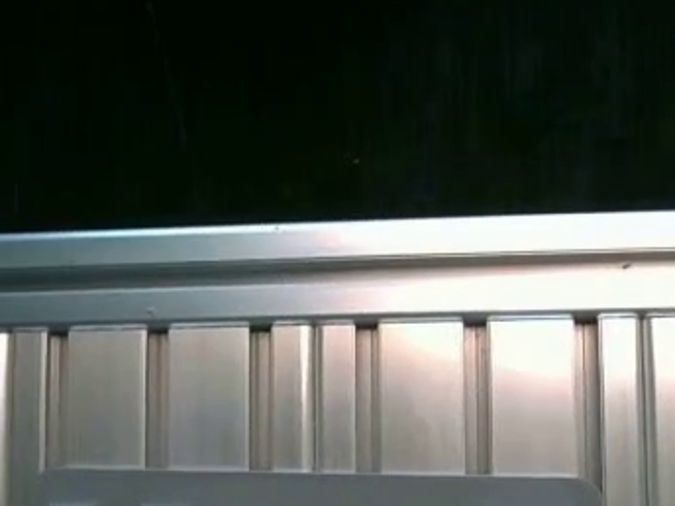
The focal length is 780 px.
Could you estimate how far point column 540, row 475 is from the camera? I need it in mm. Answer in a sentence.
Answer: Seen from the camera, point column 540, row 475 lies at a depth of 255 mm.
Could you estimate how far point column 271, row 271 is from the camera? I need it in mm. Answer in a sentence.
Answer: Seen from the camera, point column 271, row 271 lies at a depth of 284 mm.
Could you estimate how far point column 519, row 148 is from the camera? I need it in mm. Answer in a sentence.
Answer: Seen from the camera, point column 519, row 148 lies at a depth of 1052 mm.
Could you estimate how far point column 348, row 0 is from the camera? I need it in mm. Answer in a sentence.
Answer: Seen from the camera, point column 348, row 0 lies at a depth of 1127 mm.
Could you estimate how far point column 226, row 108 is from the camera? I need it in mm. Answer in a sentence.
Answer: Seen from the camera, point column 226, row 108 lies at a depth of 1138 mm.
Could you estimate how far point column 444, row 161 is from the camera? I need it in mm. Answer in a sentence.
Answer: Seen from the camera, point column 444, row 161 lies at a depth of 1069 mm.
